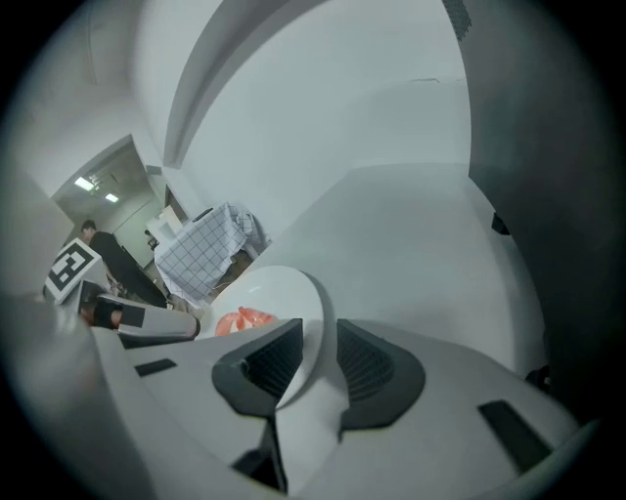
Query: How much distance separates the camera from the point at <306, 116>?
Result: ~40.1cm.
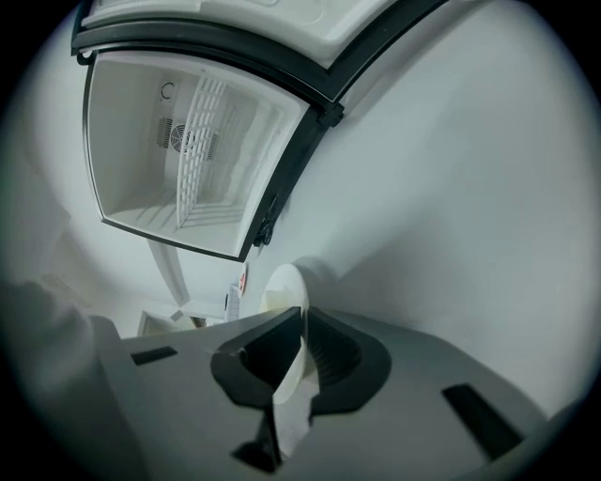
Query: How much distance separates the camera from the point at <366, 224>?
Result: ~11.7cm.
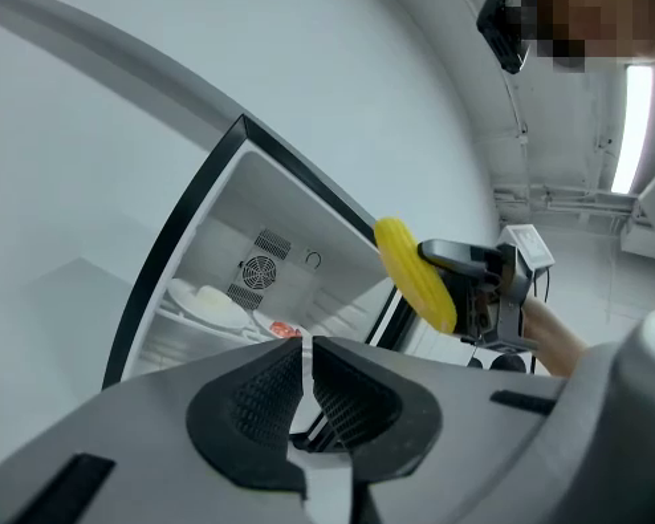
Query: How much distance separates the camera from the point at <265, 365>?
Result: ~7.7cm.
